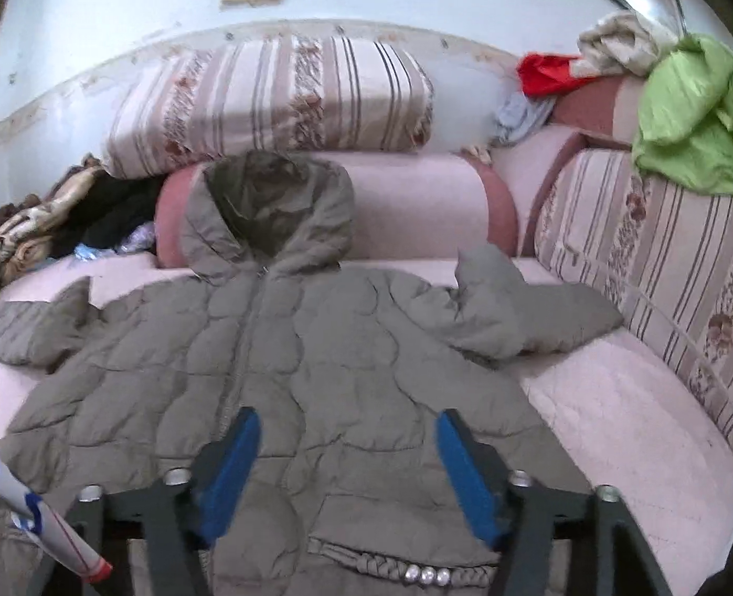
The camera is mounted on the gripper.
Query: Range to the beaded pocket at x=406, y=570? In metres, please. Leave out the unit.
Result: 0.130
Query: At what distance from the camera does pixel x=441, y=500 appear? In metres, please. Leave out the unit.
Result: 0.180
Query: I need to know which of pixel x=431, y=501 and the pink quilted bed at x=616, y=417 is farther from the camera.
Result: pink quilted bed at x=616, y=417
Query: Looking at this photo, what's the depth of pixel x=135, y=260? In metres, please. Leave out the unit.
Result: 0.567
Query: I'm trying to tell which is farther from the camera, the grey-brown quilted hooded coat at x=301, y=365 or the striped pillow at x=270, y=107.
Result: striped pillow
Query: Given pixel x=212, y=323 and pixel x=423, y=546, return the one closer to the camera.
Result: pixel x=423, y=546
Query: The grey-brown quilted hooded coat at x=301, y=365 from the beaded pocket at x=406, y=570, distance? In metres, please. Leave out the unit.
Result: 0.212
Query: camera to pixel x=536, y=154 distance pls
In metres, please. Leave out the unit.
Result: 0.686
